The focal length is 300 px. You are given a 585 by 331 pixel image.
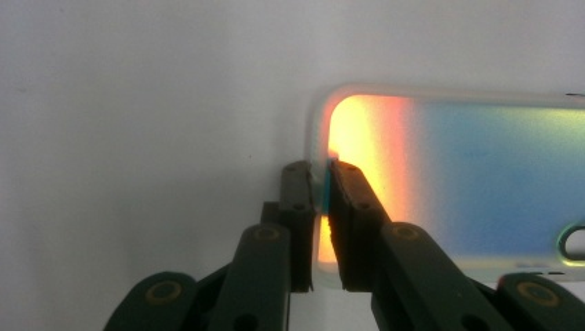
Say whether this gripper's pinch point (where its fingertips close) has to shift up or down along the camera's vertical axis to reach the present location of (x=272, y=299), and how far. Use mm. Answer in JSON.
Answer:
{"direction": "down", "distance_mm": 17}

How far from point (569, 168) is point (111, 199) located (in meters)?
0.169

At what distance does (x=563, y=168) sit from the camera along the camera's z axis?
103 mm

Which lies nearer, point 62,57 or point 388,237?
point 388,237

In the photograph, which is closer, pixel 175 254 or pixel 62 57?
pixel 62 57

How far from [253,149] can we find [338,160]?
0.040 m

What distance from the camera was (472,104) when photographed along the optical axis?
0.097 meters

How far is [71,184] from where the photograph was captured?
116 millimetres

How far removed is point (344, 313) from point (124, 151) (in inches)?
4.25

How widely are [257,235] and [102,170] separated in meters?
0.082

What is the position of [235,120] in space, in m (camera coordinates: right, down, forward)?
(-0.022, -0.018, 0.118)

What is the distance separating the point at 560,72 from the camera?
0.401 feet

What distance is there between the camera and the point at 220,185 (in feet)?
0.406

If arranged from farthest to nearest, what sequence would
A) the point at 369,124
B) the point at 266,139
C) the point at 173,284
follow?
the point at 266,139
the point at 369,124
the point at 173,284

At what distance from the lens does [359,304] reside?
0.113m

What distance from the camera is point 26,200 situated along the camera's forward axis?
11.5cm

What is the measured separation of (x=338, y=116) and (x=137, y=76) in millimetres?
74

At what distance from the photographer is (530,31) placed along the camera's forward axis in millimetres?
123

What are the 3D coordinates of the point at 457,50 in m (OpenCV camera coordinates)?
(0.067, -0.046, 0.120)

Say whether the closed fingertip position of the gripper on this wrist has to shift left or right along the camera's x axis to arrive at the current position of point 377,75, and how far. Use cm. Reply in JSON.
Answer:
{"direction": "right", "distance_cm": 2.4}

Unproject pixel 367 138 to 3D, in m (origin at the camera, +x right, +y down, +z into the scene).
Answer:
(0.025, -0.009, 0.098)

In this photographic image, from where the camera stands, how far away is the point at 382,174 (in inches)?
3.97

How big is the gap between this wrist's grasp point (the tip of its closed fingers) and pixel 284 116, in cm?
2.9

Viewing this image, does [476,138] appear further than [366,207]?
Yes

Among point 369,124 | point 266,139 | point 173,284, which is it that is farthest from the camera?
point 266,139

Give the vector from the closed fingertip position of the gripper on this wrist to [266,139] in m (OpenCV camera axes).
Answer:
(-0.019, -0.017, 0.009)

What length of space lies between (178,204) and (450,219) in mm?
104
